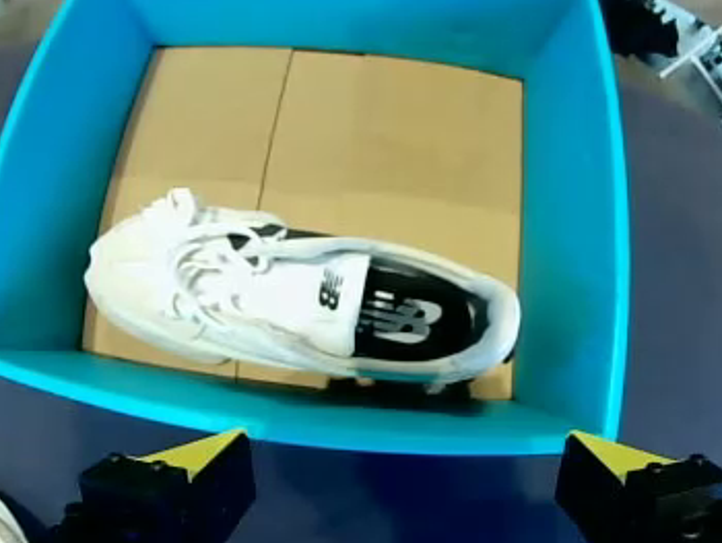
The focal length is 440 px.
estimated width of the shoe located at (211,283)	70 millimeters
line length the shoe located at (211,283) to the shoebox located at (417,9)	248 millimeters
